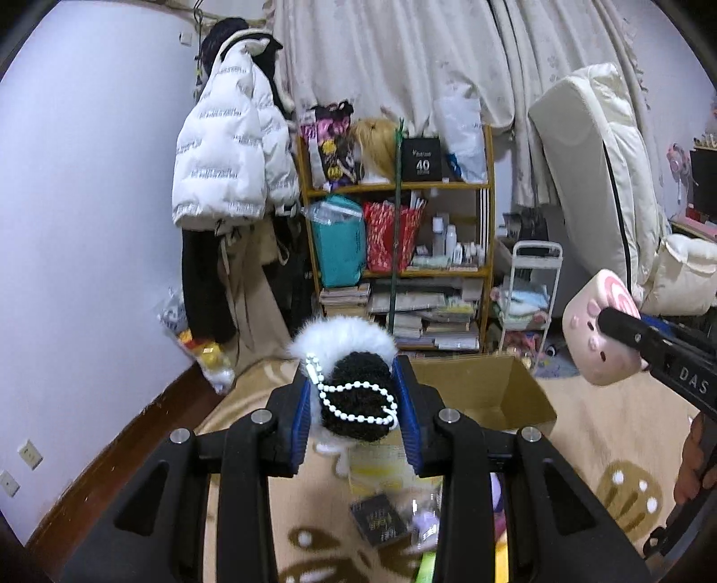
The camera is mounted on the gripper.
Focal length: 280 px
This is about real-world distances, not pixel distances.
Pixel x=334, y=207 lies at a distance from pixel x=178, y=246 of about 70.5 cm.
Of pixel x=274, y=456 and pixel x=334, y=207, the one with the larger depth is pixel x=334, y=207.
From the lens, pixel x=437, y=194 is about 114.7 cm away.
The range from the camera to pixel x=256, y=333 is 110.5 cm.
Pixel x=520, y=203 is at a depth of 96.9 cm.
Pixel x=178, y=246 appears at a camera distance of 101.7 cm.
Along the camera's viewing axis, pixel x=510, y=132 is 89.4 cm out.
